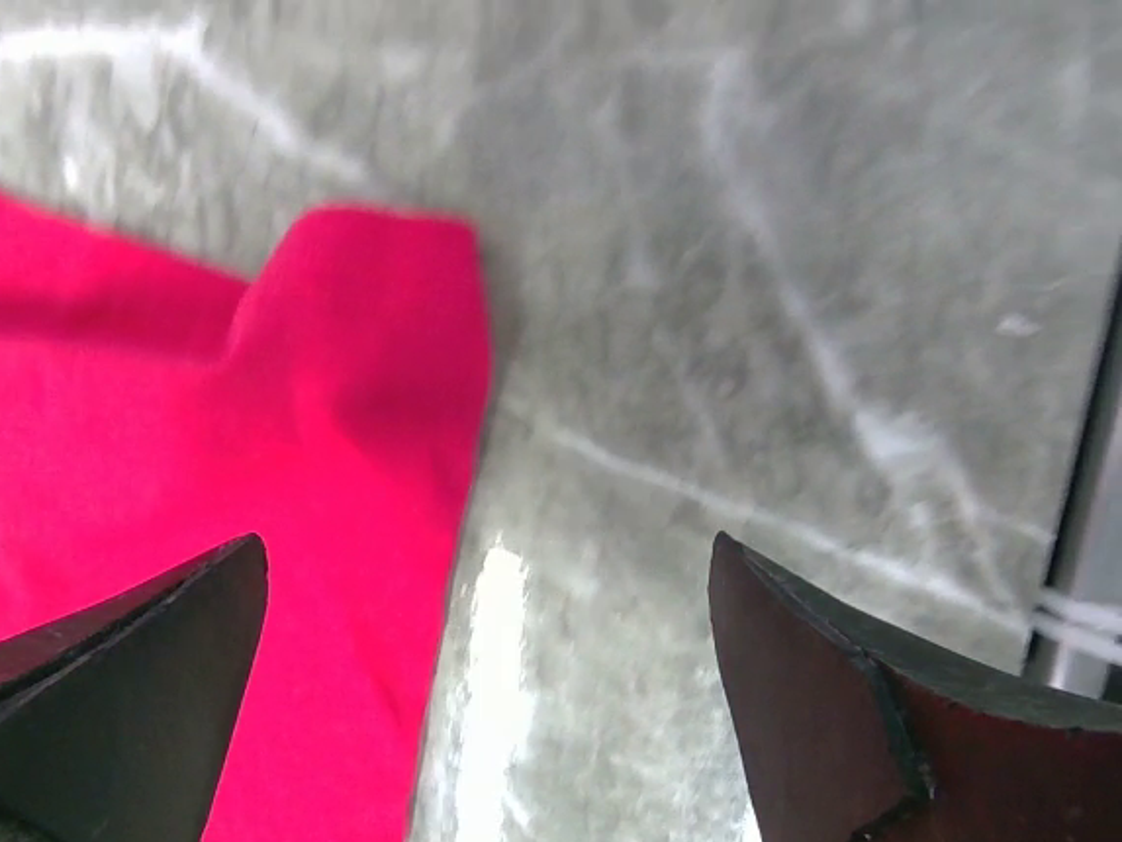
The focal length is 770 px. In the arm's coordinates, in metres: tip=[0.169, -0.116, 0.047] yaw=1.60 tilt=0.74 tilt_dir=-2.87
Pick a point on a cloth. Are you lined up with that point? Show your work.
Cloth: pixel (96, 410)
Going straight down, the gripper lands at: (529, 513)
Gap right in the image ≈ -0.115 m
Gap up in the image ≈ 0.024 m
Image right, in the arm's axes = (cos(yaw), sin(yaw)) = (cos(1.60), sin(1.60)) = (-0.029, 1.000)
Image up, in the arm's axes = (-sin(yaw), cos(yaw)) = (-1.000, -0.029)
Move = gap right × image right + gap up × image up = -0.115 × (-0.029, 1.000) + 0.024 × (-1.000, -0.029) = (-0.021, -0.116) m
New position = tip + move = (0.169, -0.116) + (-0.021, -0.116) = (0.148, -0.232) m
Length of the move = √((-0.021)² + (-0.116)²) = 0.118 m
Lined up (within 0.02 m)? 0.118 ≥ 0.02, so no
